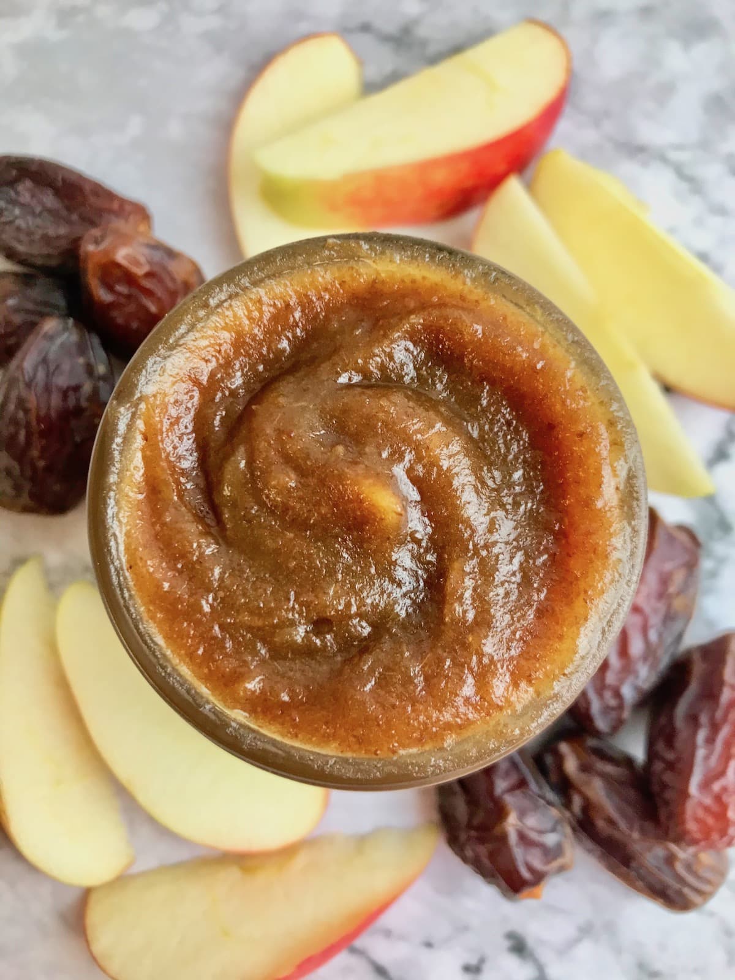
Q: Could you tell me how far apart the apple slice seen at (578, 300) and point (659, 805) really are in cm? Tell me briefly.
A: roughly 9.3 centimeters
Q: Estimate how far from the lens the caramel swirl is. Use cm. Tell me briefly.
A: The camera is 19.5 centimeters from the caramel swirl.
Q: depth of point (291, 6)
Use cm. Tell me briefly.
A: Approximately 25.9 centimeters.
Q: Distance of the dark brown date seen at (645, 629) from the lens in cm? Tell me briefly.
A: 24.3 centimeters, roughly.
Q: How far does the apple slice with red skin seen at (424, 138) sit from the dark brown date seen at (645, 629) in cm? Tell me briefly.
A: It's about 9.8 centimeters.
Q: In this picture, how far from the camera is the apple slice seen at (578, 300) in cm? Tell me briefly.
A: Estimated at 24.8 centimeters.
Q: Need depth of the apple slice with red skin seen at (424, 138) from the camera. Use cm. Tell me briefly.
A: That's 24.9 centimeters.
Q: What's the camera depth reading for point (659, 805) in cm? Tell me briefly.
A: Roughly 24.3 centimeters.
